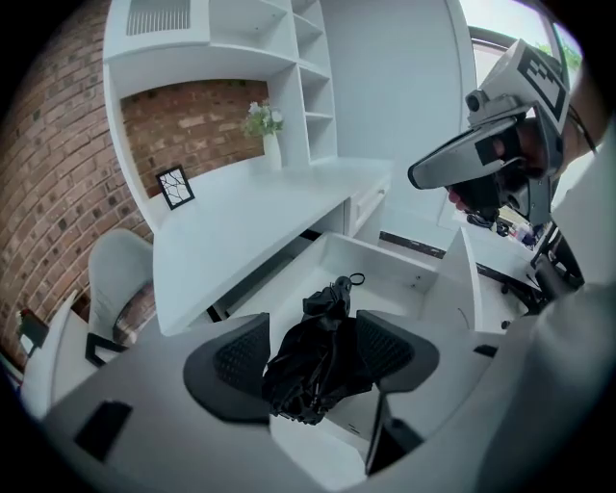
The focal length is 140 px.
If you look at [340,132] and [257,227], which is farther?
[340,132]

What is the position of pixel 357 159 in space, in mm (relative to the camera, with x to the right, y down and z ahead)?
(282, -496, 754)

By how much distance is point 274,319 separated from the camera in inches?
11.66

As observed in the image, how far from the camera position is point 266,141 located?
0.564 metres

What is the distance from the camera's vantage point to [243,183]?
52.2 centimetres

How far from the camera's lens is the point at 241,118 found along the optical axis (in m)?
0.576

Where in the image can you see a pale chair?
(115, 273)

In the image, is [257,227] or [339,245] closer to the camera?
[257,227]

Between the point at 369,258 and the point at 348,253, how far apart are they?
0.056m

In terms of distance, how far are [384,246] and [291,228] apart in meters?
1.269

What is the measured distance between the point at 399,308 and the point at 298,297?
24.0 centimetres

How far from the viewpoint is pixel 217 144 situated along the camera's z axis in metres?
0.550

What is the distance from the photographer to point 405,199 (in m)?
1.016

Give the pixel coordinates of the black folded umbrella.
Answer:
(313, 371)

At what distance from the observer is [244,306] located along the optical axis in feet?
0.790

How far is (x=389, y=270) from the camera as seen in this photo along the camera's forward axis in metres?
0.331

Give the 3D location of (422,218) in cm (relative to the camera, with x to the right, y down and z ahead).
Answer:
(91.6, -21.5, 100.0)

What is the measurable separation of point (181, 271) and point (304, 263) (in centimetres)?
25.1

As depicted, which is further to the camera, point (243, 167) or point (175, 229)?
point (243, 167)
